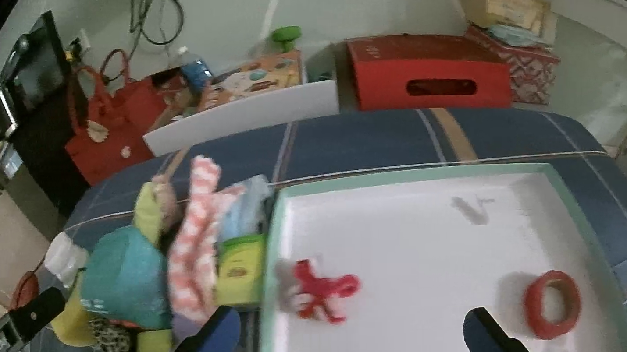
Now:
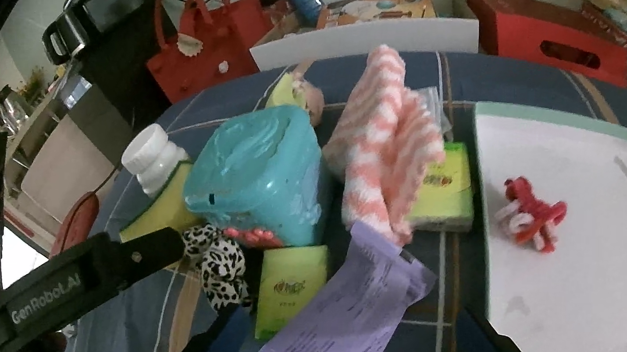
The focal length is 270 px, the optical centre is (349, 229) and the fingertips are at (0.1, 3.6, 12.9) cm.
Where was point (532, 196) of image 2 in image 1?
[312, 277]
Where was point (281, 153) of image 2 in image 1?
[123, 271]
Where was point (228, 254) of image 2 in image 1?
[113, 338]
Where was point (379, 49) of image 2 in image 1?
[194, 161]
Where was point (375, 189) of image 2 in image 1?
[185, 289]
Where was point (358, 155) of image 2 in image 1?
[171, 265]
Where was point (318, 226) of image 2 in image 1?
[164, 314]
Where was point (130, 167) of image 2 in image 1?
[51, 268]
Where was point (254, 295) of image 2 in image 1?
out of view
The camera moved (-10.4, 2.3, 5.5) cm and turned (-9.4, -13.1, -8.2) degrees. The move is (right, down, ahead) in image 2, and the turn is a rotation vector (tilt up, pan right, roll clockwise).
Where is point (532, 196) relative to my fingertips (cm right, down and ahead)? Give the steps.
In image 1: (312, 277)
Lens distortion: too large to triangulate
Depth by eye ≈ 14.6 cm
Right of the camera ≈ 11.9 cm
Down from the camera ≈ -2.1 cm
From the fingertips = (right, down, depth) - fingertips = (11.9, -2.1, 14.6) - (0.1, 3.6, 12.9) = (11.8, -5.7, 1.7) cm
If I closed now, would that point be between the fingertips? no
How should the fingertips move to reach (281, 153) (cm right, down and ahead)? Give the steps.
In image 1: (123, 271)
Lens distortion: too large to triangulate
Depth by eye ≈ 13.7 cm
Right of the camera ≈ -3.6 cm
Down from the camera ≈ -4.0 cm
From the fingertips = (right, down, depth) - fingertips = (-3.6, -4.0, 13.7) - (0.1, 3.6, 12.9) = (-3.7, -7.6, 0.8) cm
If I closed now, would that point be between the fingertips? no
